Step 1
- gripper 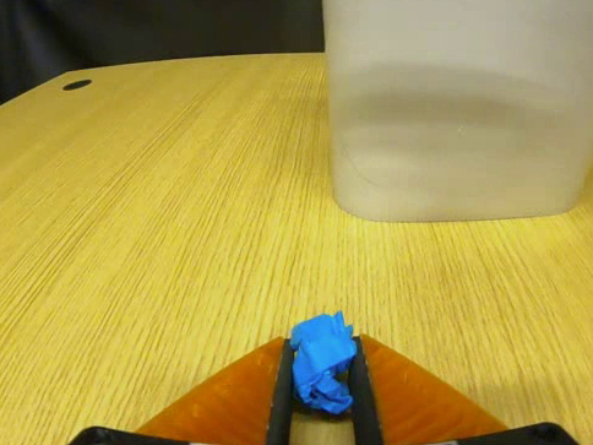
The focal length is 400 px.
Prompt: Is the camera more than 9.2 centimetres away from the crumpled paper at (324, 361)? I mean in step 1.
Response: Yes

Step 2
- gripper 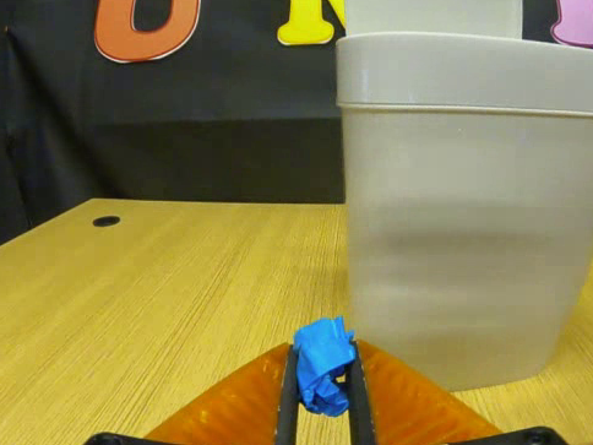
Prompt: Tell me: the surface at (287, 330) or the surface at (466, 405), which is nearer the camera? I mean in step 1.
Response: surface at (466, 405)

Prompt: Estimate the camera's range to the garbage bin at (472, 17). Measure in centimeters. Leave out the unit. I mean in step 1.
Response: 13.3

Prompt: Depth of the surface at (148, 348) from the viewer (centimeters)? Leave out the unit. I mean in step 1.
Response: 15.3

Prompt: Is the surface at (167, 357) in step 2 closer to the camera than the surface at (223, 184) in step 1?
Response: No

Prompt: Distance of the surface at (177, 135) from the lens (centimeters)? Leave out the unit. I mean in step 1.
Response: 33.3

